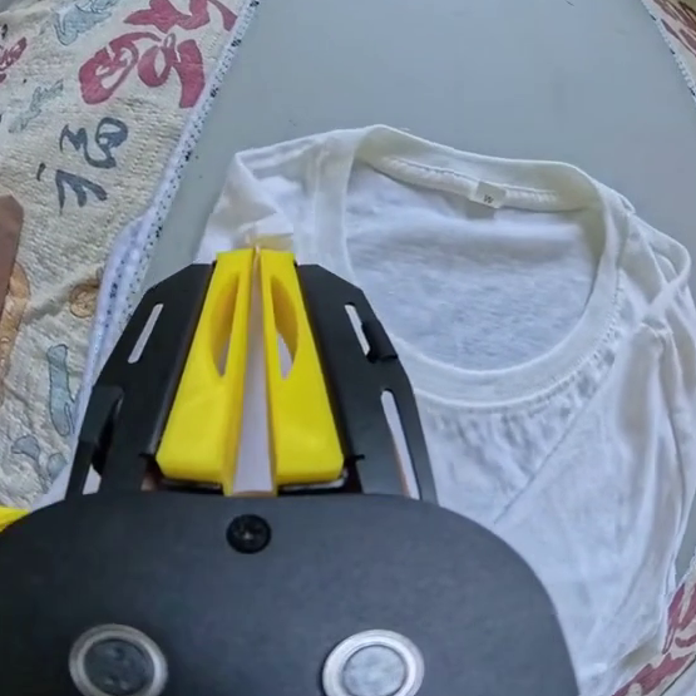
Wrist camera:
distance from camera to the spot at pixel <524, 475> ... 19.9 centimetres
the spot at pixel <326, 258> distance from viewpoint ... 21.1 centimetres
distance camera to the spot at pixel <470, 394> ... 20.4 centimetres
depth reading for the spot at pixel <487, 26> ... 22.9 centimetres
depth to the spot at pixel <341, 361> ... 8.3 centimetres
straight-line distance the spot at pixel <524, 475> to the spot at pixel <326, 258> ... 17.6 centimetres
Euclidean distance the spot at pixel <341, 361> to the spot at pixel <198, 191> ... 21.1 centimetres
